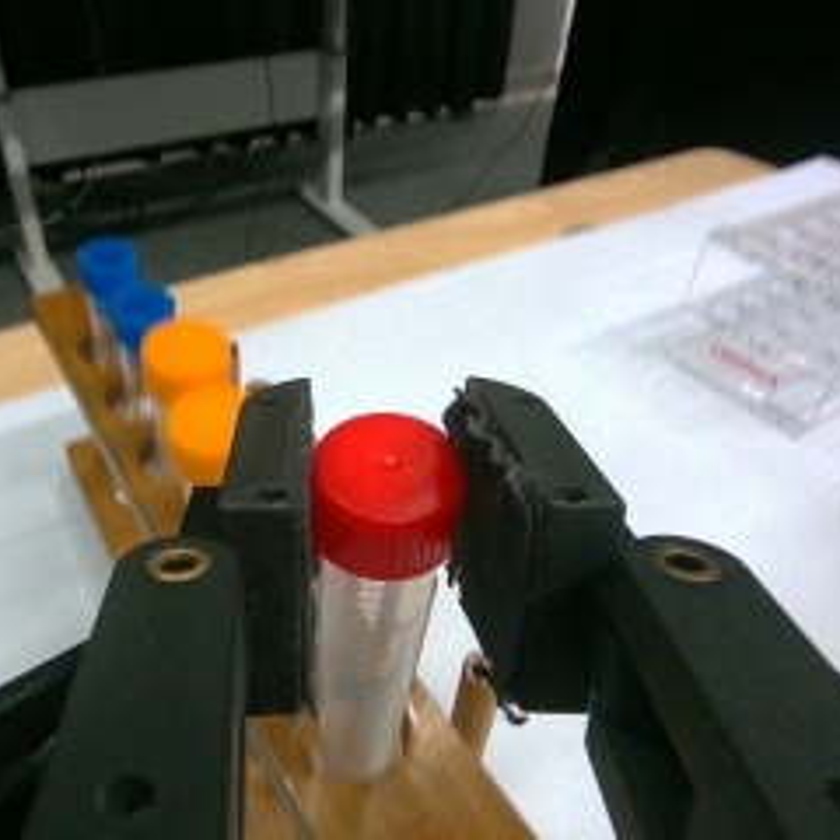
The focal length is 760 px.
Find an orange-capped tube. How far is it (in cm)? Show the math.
Position in the image: (204, 411)
Edges: (186, 484), (211, 386)
Apparent size = sqrt((211 - 186)^2 + (484 - 386)^2) = 101 px
Real size: about 2.2 cm
Distance = focal length * real size / apparent size = 760 * 2.2 / 101 = 16.6 cm
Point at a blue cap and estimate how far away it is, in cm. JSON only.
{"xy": [141, 306], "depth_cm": 20.7}
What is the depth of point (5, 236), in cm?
183.3
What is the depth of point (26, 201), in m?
1.584
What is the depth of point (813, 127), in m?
1.152
